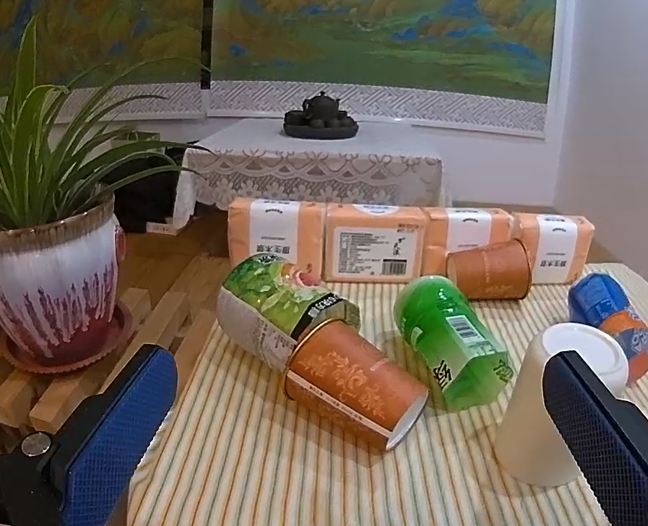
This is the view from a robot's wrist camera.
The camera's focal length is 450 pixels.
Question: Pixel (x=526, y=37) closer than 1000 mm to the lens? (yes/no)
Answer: No

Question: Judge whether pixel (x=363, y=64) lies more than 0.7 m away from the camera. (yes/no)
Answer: Yes

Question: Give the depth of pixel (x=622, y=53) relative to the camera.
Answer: 118.9 cm

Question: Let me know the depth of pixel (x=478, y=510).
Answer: 24.1 cm

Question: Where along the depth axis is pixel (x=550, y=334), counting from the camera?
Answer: 25.5 cm

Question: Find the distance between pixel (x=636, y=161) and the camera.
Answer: 119.1 cm

